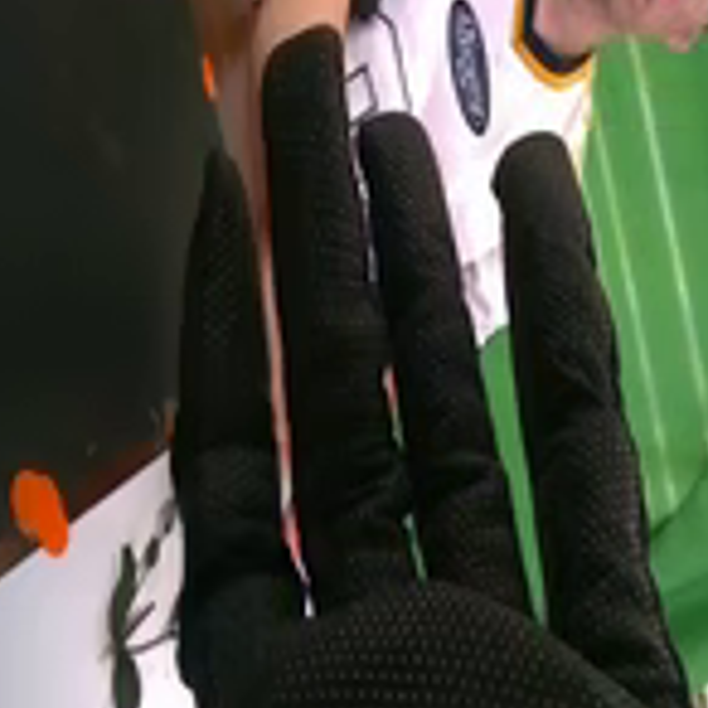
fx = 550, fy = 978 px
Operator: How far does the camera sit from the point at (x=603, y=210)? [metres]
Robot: 1.255
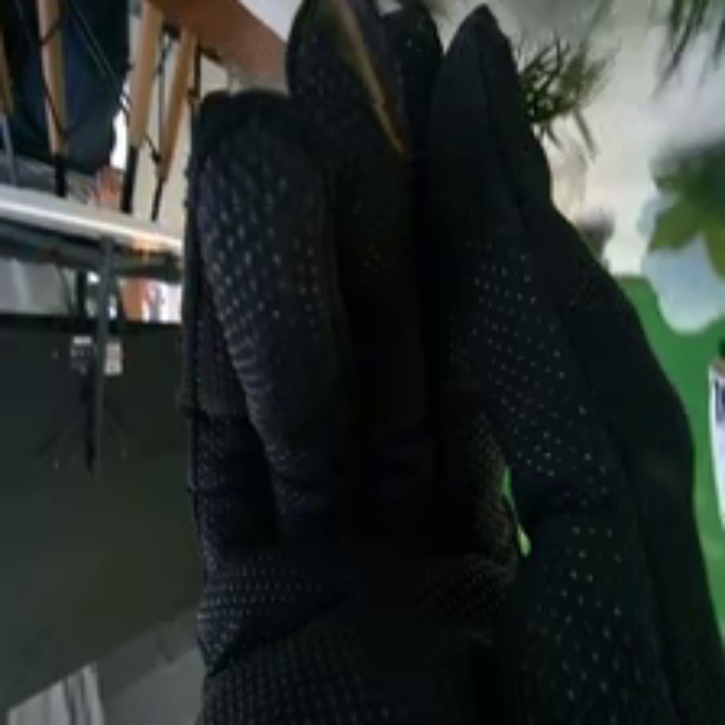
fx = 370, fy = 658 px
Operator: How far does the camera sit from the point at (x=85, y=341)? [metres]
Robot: 0.646
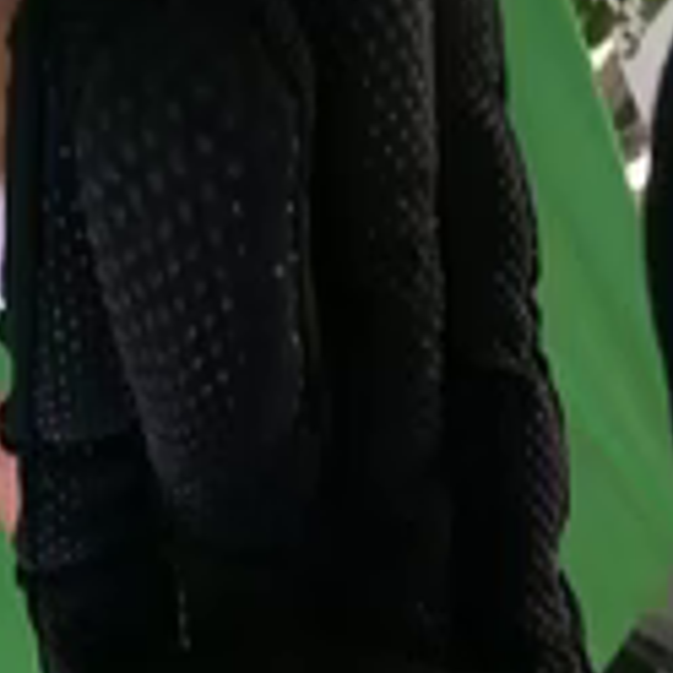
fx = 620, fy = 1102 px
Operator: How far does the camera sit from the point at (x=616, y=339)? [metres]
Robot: 1.296
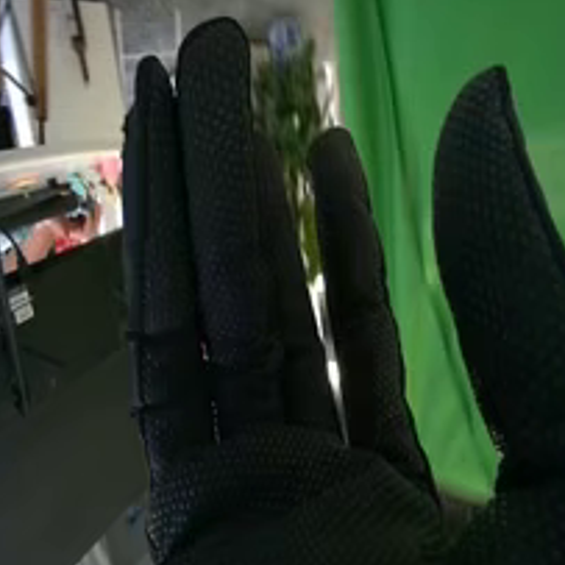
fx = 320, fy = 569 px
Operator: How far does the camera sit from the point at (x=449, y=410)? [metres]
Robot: 1.266
